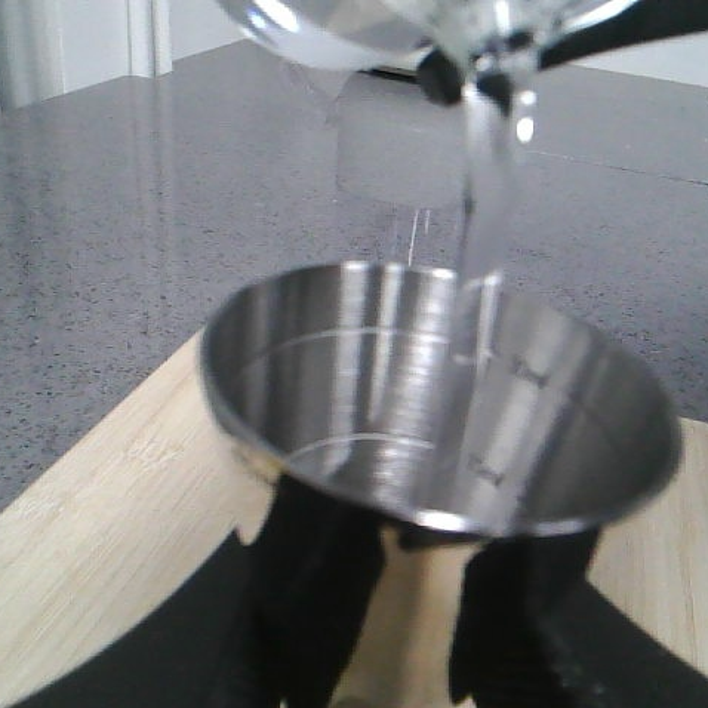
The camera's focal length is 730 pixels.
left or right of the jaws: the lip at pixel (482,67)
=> right
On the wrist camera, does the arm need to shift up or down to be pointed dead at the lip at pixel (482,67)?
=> up
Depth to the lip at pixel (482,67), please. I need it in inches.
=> 3.4 inches
